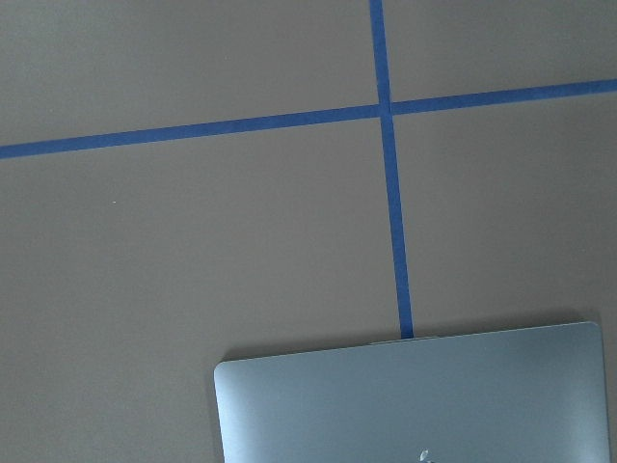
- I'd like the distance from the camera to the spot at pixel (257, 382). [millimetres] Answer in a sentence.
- In this image, the depth of the spot at pixel (257, 382) is roughly 356mm.
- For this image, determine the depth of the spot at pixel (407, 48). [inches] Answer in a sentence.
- From the lens, the spot at pixel (407, 48) is about 13.7in away.
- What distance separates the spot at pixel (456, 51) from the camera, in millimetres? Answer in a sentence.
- The spot at pixel (456, 51) is at a depth of 348mm.
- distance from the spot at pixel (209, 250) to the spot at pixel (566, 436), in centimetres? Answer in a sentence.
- A string stretched from the spot at pixel (209, 250) to the spot at pixel (566, 436) would measure 31.9cm.
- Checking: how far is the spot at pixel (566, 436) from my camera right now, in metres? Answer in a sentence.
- Measured from the camera, the spot at pixel (566, 436) is 0.351m away.
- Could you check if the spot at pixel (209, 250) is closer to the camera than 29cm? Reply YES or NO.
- NO
